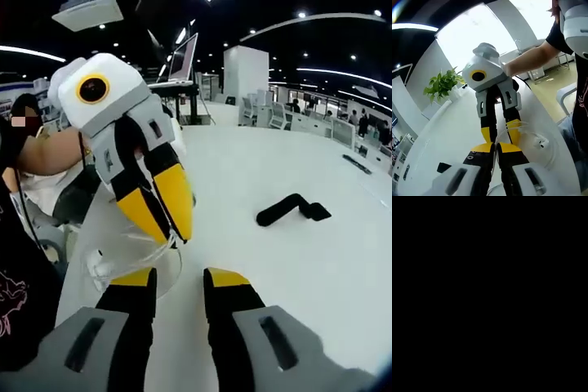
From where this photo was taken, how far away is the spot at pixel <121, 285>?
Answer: 8.2 cm
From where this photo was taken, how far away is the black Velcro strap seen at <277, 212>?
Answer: 18.4 cm
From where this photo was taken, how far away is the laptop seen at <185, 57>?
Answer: 60.6 cm
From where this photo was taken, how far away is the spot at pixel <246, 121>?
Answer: 387.4 cm
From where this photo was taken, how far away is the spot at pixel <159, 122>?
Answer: 13.6 cm
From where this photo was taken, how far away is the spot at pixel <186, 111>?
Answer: 182.2 cm
